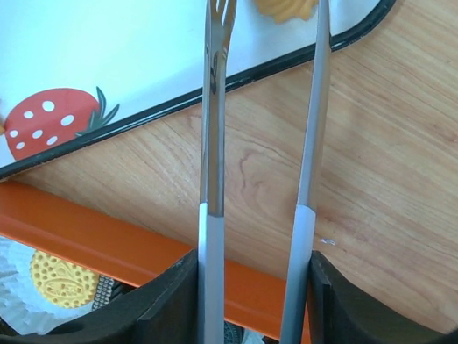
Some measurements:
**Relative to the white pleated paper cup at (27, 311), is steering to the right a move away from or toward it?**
away from

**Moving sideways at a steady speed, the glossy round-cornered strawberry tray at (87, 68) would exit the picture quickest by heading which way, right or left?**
left

